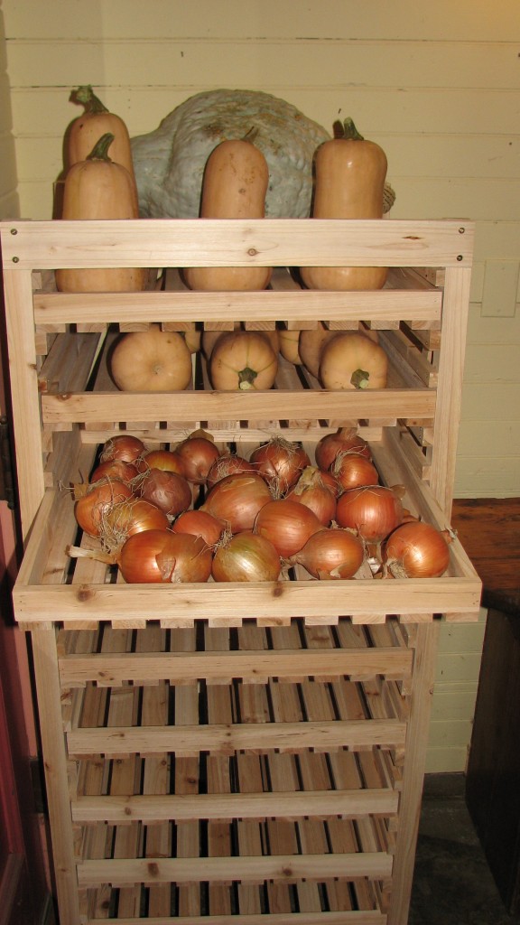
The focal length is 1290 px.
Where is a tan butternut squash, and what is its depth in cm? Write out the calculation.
Location: (348, 200)
Edges: (342, 289), (351, 120)
Size in the image = √((351 - 342)² + (289 - 120)²) = 169 px
Actual size ≈ 21.6 cm
Distance = focal length · actual size / size in the image = 1290 · 21.6 / 169 = 164.9 cm
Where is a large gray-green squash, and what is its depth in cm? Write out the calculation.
Location: (211, 126)
Edges: (135, 163), (329, 136)
Size in the image = √((329 - 135)² + (163 - 136)²) = 196 px
Actual size ≈ 27.2 cm
Distance = focal length · actual size / size in the image = 1290 · 27.2 / 196 = 179.0 cm
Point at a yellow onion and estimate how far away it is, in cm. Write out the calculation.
Location: (246, 559)
Edges: (213, 560), (280, 559)
Size in the image = √((280 - 213)² + (560 - 559)²) = 67 px
Actual size ≈ 8.2 cm
Distance = focal length · actual size / size in the image = 1290 · 8.2 / 67 = 157.9 cm
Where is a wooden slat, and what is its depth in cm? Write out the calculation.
Location: (250, 602)
Edges: (16, 606), (479, 594)
Size in the image = √((479 - 16)² + (606 - 594)²) = 463 px
Actual size ≈ 55.0 cm
Distance = focal length · actual size / size in the image = 1290 · 55.0 / 463 = 153.2 cm
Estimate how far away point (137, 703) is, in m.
2.020
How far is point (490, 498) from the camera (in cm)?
236.5
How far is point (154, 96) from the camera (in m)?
2.030
